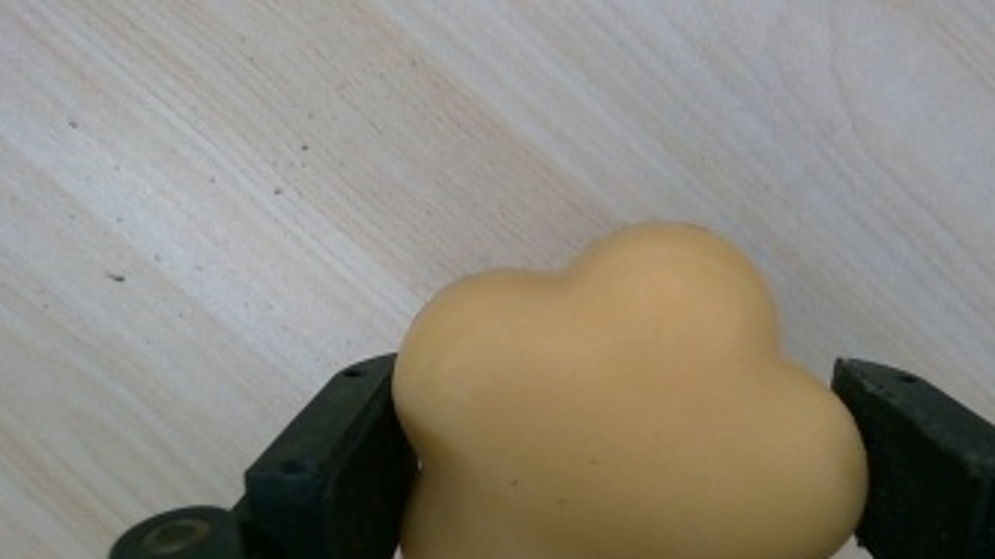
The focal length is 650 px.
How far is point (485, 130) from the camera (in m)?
0.151
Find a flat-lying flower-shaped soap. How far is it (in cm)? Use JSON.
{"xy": [640, 485], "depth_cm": 7.5}
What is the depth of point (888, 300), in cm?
15.2
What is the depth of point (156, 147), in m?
0.154
